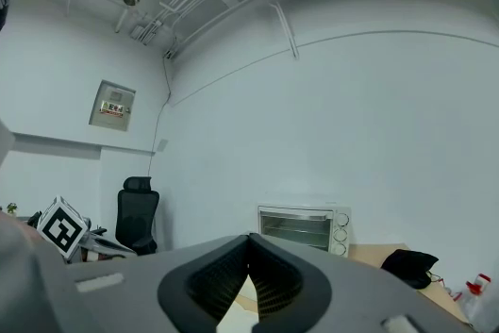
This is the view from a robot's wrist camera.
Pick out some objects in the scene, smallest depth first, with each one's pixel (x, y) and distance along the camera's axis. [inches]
- white toaster oven: [324, 228], 20.4 in
- black office chair: [138, 203], 47.3 in

